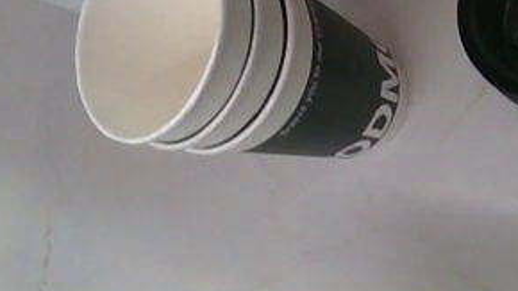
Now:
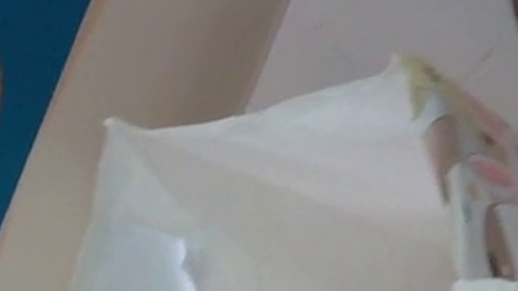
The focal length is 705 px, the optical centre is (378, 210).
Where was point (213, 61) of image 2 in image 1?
out of view
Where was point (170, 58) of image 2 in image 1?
out of view
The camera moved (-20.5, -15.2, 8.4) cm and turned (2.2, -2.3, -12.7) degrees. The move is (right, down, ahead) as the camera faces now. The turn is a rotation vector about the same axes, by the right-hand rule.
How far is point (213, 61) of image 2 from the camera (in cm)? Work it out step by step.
Same point in image 1: out of view, so can't triangulate
Depth ≈ 61.4 cm
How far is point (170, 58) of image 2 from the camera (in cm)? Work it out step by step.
Same point in image 1: out of view, so can't triangulate
Depth ≈ 58.2 cm
